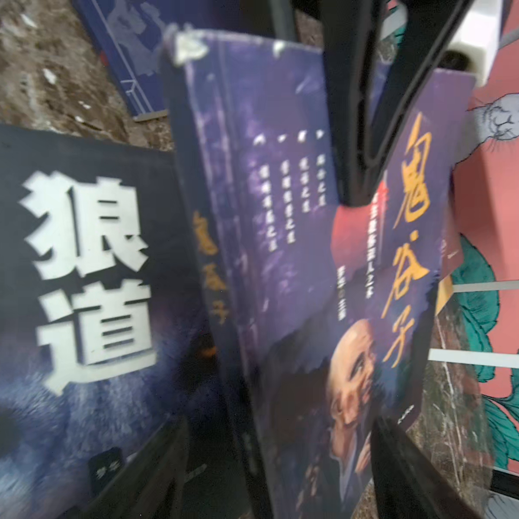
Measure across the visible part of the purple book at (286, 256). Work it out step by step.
Physical span ≈ 13.9 cm
Edge pixels: (248, 487), (320, 54)
Span in pixels = √((320 - 248)² + (487 - 54)²) = 439 px
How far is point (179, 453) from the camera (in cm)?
8.6
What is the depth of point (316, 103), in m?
0.086
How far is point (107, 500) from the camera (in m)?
0.061
